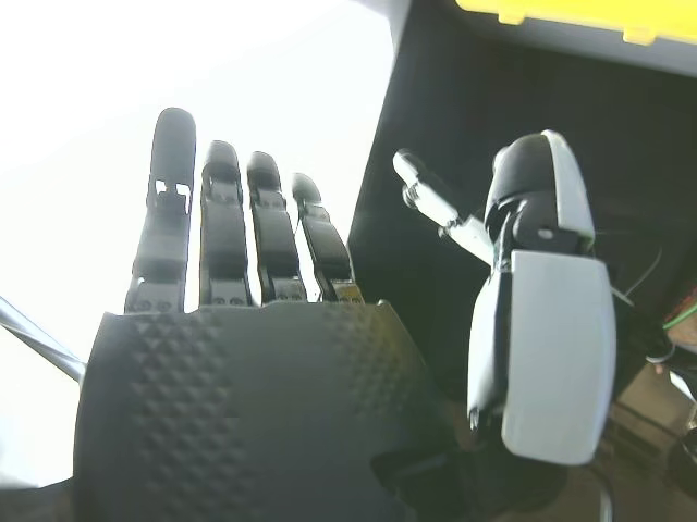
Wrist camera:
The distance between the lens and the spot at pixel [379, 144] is 62.3 cm.
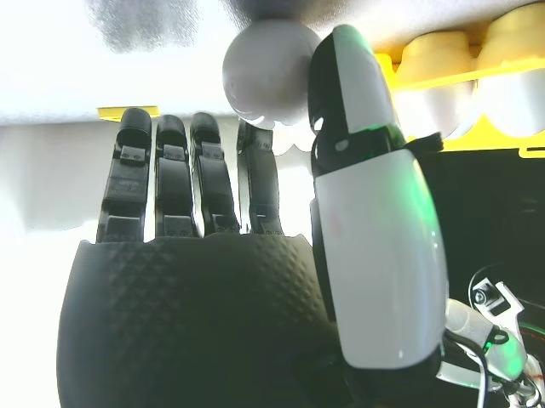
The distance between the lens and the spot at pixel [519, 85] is 11.3 cm.
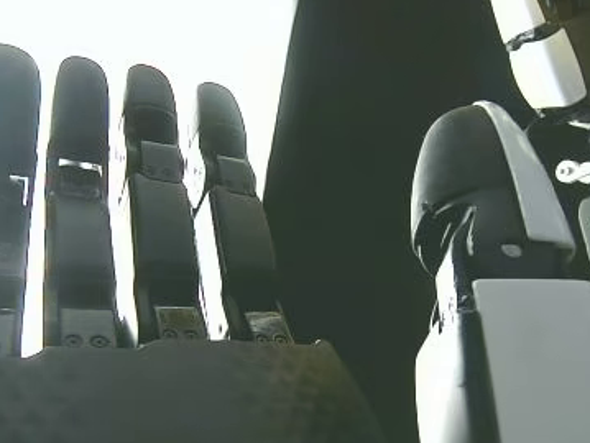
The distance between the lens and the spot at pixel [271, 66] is 60.6 cm.
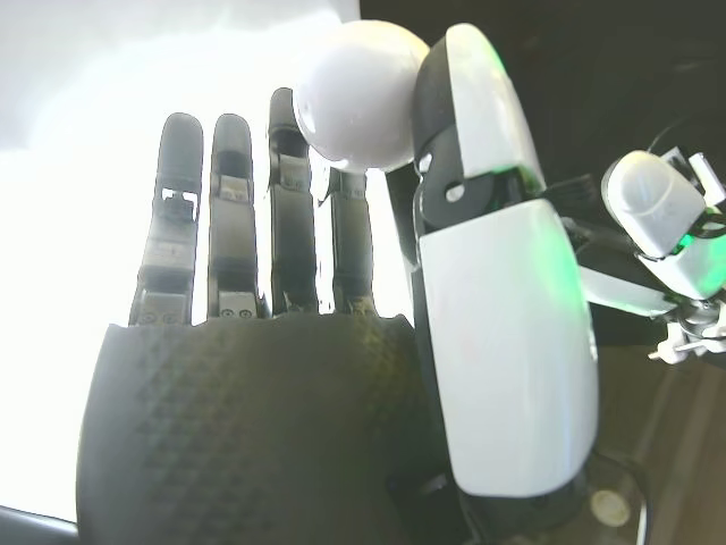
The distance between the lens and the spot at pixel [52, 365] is 31.6 cm.
